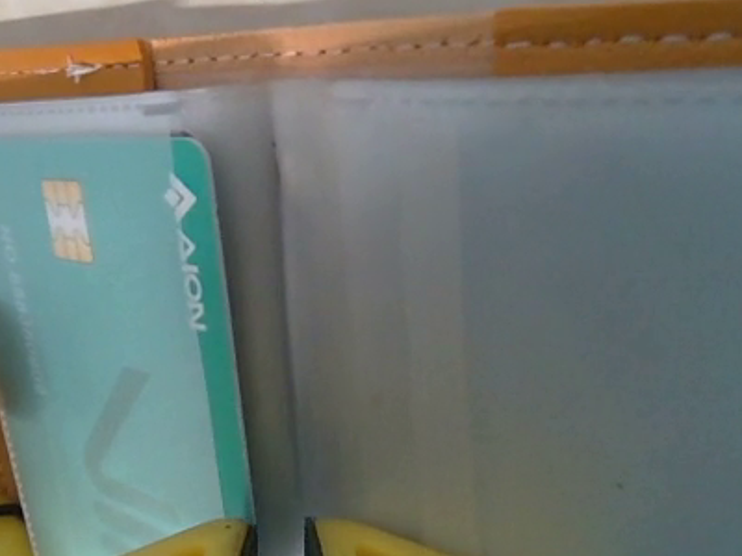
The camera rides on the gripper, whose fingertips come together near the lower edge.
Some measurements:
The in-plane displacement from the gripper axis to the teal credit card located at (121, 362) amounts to 2 centimeters left and 2 centimeters up.
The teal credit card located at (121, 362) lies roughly 3 centimeters from the fingertips.
